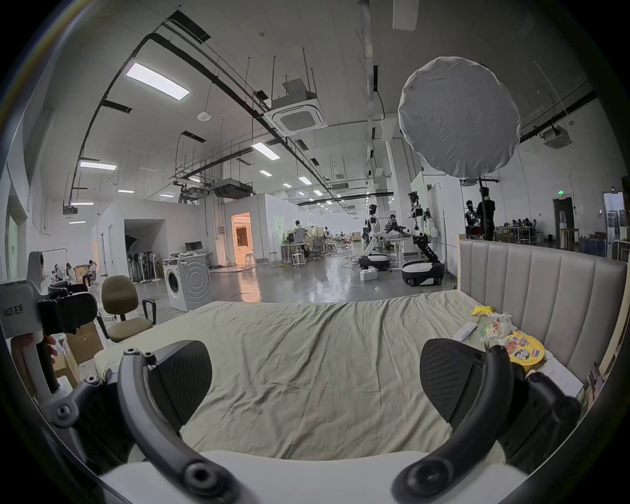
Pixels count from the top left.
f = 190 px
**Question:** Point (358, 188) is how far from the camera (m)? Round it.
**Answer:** 7.84 m

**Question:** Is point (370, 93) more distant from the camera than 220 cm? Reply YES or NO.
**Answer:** YES

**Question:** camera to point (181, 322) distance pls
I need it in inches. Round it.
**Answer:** 39 in

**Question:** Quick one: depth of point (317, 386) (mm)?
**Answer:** 481 mm

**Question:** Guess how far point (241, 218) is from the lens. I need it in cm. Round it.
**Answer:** 788 cm

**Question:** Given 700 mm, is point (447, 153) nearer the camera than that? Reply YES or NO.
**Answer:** NO

